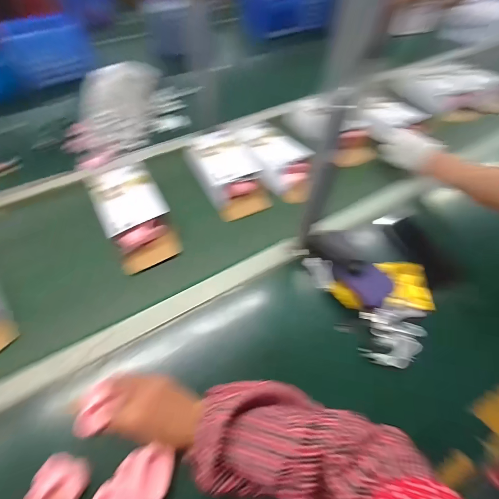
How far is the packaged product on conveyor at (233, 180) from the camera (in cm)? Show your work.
Endpoints: (203, 134), (253, 214)
True size: about 22.2 cm
Apparent size = sqrt((253 - 203)^2 + (214 - 134)^2) = 94 px
Focal length: about 260 px
Distance = focal length * true size / apparent size = 260 * 22.2 / 94 = 61.4 cm
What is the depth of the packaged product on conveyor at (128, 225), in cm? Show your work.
Endpoints: (115, 168), (157, 265)
True size: about 21.7 cm
Apparent size = sqrt((157 - 115)^2 + (265 - 168)^2) = 106 px
Distance = focal length * true size / apparent size = 260 * 21.7 / 106 = 53.2 cm
